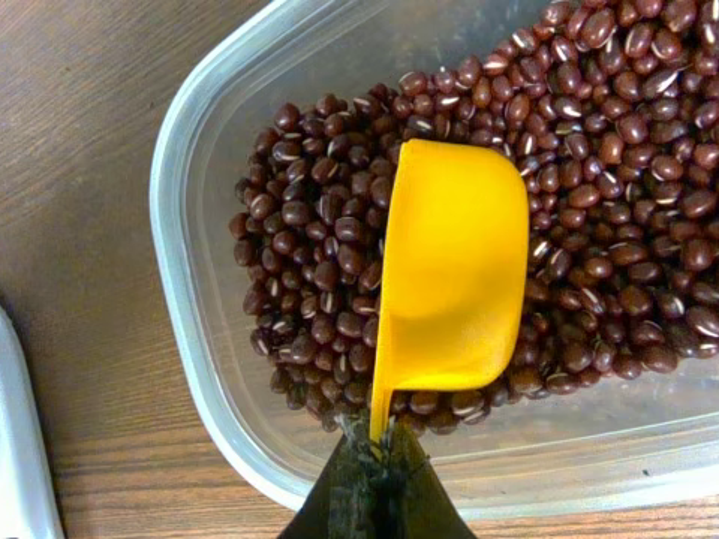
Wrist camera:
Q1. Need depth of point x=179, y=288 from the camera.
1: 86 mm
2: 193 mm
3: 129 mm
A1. 3

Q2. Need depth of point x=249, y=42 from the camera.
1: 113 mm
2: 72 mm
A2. 1

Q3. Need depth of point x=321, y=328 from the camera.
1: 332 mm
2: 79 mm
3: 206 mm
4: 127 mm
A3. 4

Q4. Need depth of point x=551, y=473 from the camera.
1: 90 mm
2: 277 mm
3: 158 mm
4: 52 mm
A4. 1

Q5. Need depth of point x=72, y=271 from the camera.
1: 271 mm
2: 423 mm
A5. 1

